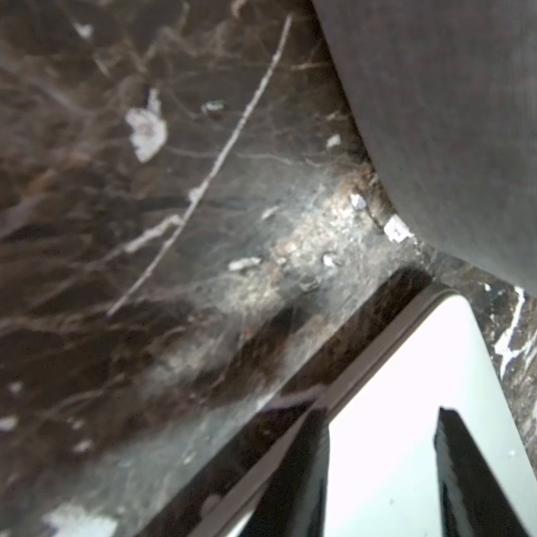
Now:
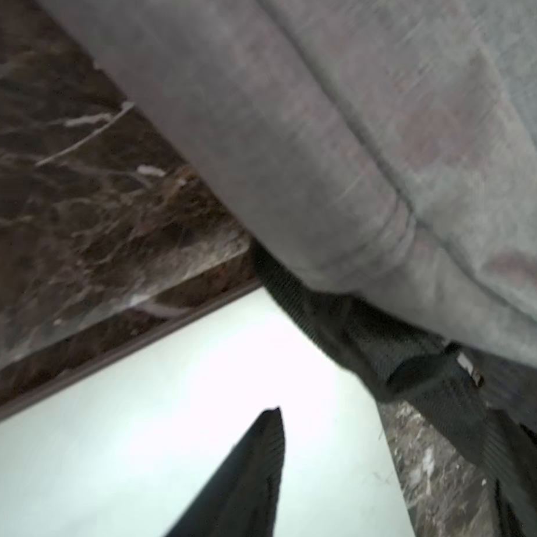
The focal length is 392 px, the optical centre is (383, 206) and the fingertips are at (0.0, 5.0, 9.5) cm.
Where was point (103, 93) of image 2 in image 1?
[162, 191]
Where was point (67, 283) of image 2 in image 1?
[186, 421]
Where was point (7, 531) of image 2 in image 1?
out of view
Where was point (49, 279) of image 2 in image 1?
[165, 426]
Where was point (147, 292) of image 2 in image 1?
[271, 390]
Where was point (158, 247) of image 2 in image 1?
[272, 342]
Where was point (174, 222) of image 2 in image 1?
[283, 309]
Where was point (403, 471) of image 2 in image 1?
[517, 427]
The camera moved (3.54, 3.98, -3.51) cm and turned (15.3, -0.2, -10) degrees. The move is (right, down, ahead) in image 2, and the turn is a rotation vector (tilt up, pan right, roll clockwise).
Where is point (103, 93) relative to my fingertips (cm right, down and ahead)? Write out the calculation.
Same point in image 1: (162, 191)
Lens distortion: small
Without the rotation = (162, 191) rotated by (-15.3, 0.2, 10) degrees = (158, 258)
Shift in y = 258 - 93 = 165 px
Pixels from centre = 258 - 206 = 52 px
Depth = (focal length * move down - pixels from centre * move ahead) / shift = (392 * 3.98 - 52 * (-3.51)) / 165 = (1560.16 - (-182.52)) / 165 = 1742.68 / 165 = 10.6 cm
Right of the camera ≈ -7.6 cm
Down from the camera ≈ -2.8 cm
From the fingertips = (right, down, depth) - fingertips = (-7.6, -2.8, 10.6) - (0.0, 5.0, 9.5) = (-7.6, -7.8, 1.1) cm
Is that point where the fingertips would close? no
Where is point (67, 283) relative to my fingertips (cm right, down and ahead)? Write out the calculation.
Same point in image 1: (186, 421)
Lens distortion: small
Without the rotation = (186, 421) rotated by (-15.3, 0.2, 10) degrees = (97, 534)
Shift in y = 534 - 283 = 251 px
Pixels from centre = 534 - 206 = 328 px
Depth = (focal length * move down - pixels from centre * move ahead) / shift = (392 * 3.98 - 328 * (-3.51)) / 251 = (1560.16 - (-1151.28)) / 251 = 2711.44 / 251 = 10.8 cm
Right of the camera = (x - centre x) * depth / focal length = (67 - 383) * 10.8 / 392 = -8.7 cm
Down from the camera = (y - centre y) * depth / focal length = (283 - 206) * 10.8 / 392 = 2.1 cm
From the fingertips = (right, down, depth) - fingertips = (-8.7, 2.1, 10.8) - (0.0, 5.0, 9.5) = (-8.7, -2.9, 1.3) cm
Is that point where the fingertips would close? no
